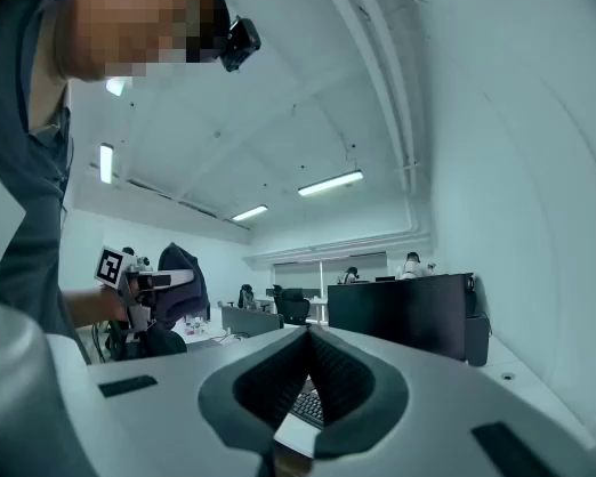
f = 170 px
**Question:** From this vantage point, how far off is point (364, 163)?
(1) 0.58 meters (2) 1.28 meters (3) 2.80 meters
**Answer:** 3

**Question:** From this vantage point, how far off is point (378, 318)?
(1) 0.65 meters (2) 0.31 meters (3) 1.33 meters
**Answer:** 1

**Question:** From this vantage point, how far off is point (232, 234)?
(1) 4.68 meters (2) 9.67 meters
**Answer:** 1

**Question:** From this vantage point, how far off is point (179, 274)?
(1) 0.13 meters (2) 0.28 meters
**Answer:** 2

